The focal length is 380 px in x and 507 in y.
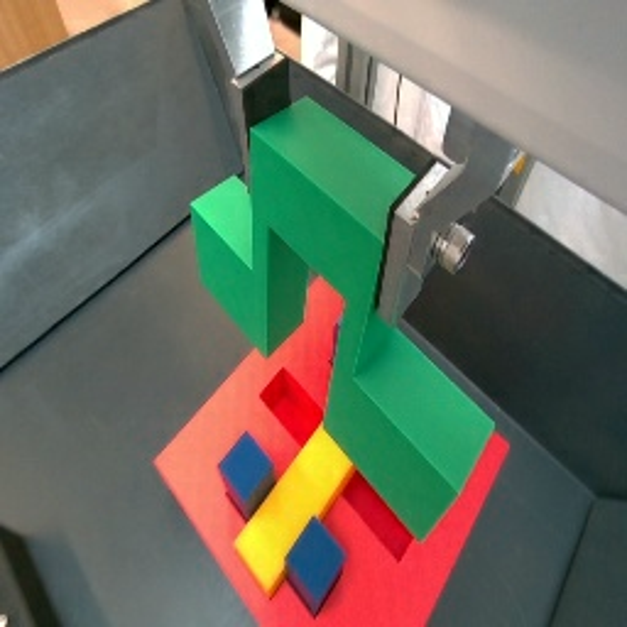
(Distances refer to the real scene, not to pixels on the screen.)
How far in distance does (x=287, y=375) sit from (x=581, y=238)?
1.167 feet

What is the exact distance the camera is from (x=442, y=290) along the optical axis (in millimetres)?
430

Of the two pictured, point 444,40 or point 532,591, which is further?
point 532,591

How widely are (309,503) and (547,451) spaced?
276mm

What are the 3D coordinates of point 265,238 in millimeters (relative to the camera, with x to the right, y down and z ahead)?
(-18, -24, 165)

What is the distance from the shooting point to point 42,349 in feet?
1.47

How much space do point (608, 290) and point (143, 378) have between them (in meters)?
0.46

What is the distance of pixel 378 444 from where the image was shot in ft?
0.54

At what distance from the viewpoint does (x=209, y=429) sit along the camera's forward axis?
35.3 centimetres

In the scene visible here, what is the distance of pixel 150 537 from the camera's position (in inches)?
14.20

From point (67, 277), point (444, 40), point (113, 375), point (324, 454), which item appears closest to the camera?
point (444, 40)

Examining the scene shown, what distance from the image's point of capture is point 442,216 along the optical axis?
0.348 ft

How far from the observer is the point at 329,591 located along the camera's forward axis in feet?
0.88

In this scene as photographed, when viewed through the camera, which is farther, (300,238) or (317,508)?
(317,508)

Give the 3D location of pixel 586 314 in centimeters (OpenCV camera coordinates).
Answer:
(24.7, 0.1, 33.3)

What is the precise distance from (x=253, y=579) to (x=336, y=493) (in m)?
0.08

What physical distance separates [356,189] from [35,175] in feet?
1.55

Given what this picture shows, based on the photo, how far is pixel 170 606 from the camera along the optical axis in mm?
336

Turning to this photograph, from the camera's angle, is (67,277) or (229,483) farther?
(67,277)

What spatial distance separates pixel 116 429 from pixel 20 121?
0.968 ft

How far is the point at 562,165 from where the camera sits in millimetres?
64

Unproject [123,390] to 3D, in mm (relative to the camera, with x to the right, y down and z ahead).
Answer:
(-205, 66, 427)

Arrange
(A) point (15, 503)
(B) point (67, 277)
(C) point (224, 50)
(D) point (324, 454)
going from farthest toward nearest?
(B) point (67, 277)
(A) point (15, 503)
(D) point (324, 454)
(C) point (224, 50)
